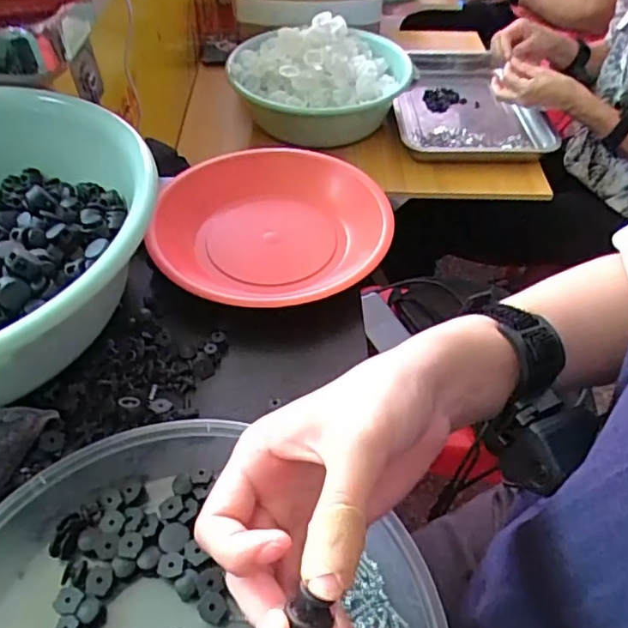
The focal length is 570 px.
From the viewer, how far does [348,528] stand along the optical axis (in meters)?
0.20

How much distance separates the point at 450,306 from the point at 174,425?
0.62m

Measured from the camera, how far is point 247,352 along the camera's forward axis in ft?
1.40

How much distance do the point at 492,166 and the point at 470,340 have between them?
2.415ft

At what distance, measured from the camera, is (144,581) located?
29.8 cm

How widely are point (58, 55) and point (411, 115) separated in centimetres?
71.4

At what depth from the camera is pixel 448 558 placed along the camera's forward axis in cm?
45.9

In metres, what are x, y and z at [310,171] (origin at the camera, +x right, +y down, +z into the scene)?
(-0.003, -0.131, 0.523)

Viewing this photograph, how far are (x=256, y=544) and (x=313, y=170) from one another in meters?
0.39

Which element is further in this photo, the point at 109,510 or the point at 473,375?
the point at 109,510

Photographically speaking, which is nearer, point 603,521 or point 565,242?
point 603,521

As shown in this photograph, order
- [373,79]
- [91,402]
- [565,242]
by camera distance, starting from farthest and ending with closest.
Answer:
[565,242] > [373,79] > [91,402]

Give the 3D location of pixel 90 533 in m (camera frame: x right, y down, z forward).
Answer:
(-0.119, 0.117, 0.306)

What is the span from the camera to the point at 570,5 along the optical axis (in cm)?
143.9

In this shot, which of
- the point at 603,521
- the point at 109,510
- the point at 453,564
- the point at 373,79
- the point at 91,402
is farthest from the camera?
the point at 373,79

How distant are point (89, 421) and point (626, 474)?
0.30 m

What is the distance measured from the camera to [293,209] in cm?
52.1

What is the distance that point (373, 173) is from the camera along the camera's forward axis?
0.92 m

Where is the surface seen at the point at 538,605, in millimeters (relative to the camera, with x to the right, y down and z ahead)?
(104, 135, 264)

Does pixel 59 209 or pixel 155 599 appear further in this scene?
pixel 59 209

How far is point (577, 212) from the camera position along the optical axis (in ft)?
3.50

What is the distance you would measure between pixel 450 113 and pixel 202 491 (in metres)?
0.97

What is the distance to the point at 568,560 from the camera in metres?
0.24
